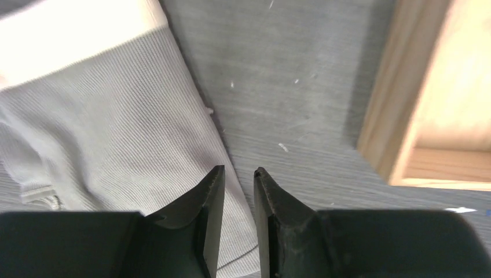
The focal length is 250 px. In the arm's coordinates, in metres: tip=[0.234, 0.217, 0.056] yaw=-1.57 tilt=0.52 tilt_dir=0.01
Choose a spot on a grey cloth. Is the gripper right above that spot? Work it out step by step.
Grey cloth: at (111, 145)
Going straight down, the gripper lands at: (238, 144)
Error right in the image ≈ -0.088 m
Error up in the image ≈ 0.007 m
Image right, in the arm's axes = (cos(yaw), sin(yaw)) = (cos(-1.57), sin(-1.57)) = (0.001, -1.000)
Image up, in the arm's axes = (-sin(yaw), cos(yaw)) = (1.000, 0.001)
Move = error right * image right + error up * image up = -0.088 * (0.001, -1.000) + 0.007 * (1.000, 0.001) = (0.007, 0.088) m
Target = tip + move = (0.234, 0.217) + (0.007, 0.088) = (0.241, 0.305) m
Length of the move = sqrt(0.007^2 + 0.088^2) = 0.088 m
Lined up (within 0.02 m)? 0.088 >= 0.02, so no
